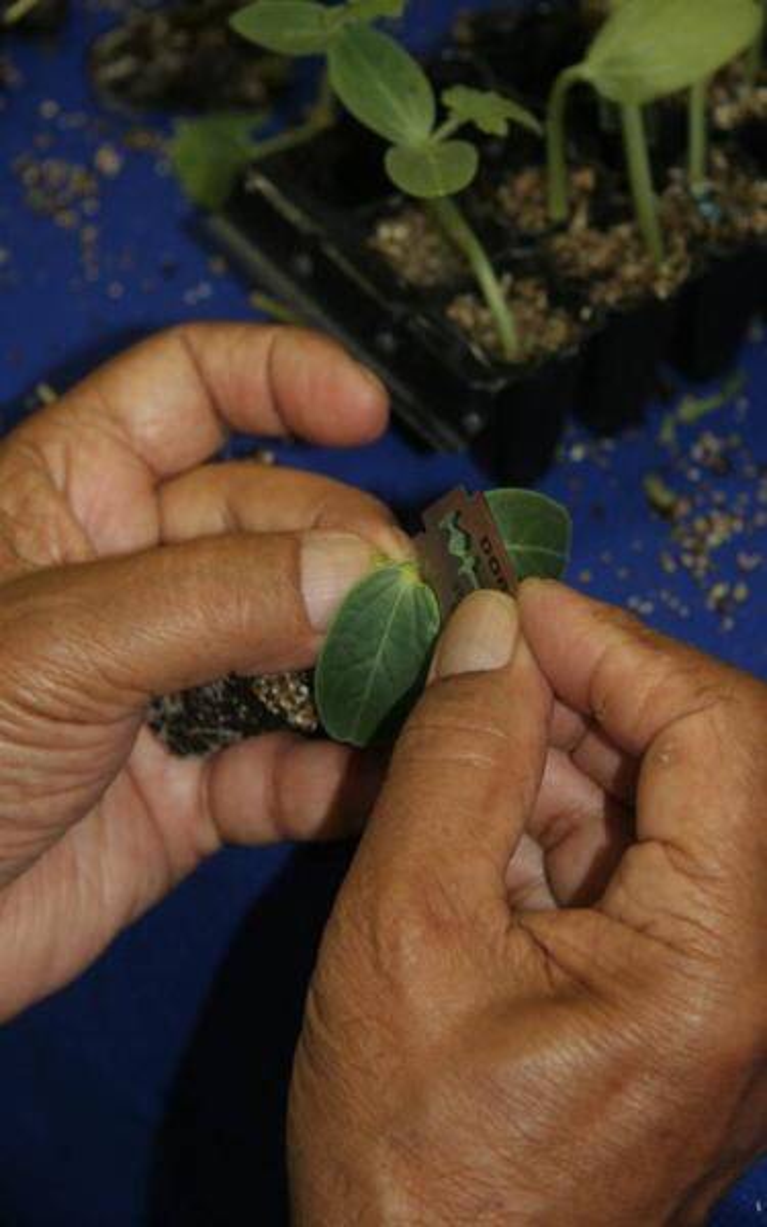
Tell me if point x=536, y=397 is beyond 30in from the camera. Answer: No.
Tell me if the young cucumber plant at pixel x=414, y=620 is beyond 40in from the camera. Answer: No.
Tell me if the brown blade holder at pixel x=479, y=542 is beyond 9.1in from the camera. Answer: Yes.
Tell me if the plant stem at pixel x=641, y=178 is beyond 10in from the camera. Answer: Yes.
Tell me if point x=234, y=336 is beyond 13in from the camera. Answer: Yes.
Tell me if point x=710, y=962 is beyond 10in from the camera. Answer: Yes.
